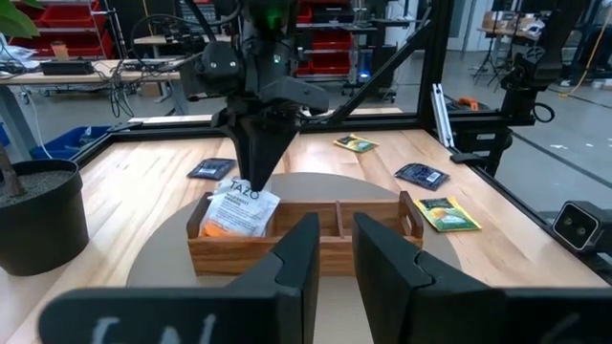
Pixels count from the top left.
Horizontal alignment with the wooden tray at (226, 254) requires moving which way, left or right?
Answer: left
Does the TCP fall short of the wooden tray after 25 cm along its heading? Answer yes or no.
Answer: No
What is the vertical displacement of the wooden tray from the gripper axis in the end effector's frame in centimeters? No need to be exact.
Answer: down 13
